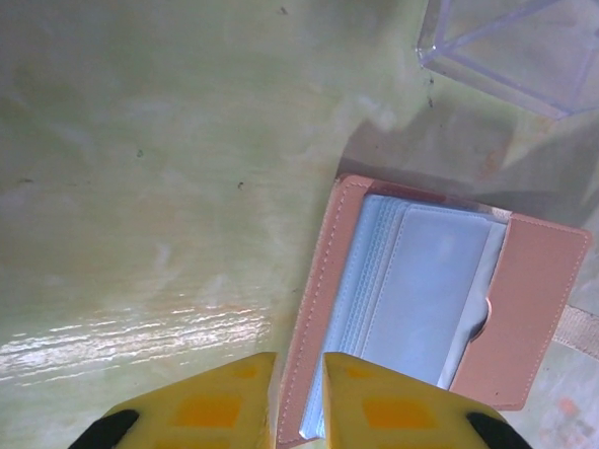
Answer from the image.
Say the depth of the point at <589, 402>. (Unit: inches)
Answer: 15.1 inches
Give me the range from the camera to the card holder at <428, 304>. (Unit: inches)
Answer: 6.2 inches
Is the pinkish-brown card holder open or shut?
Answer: It is lying open, with its clear sleeves showing.
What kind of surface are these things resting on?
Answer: They are on a shiny, mottled pale green surface with some pinkish patches.
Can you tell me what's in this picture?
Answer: A yellow two-fingered gripper is positioned over a pinkish-brown card holder with clear bluish sleeves, and part of a clear plastic container is visible in the top right corner.
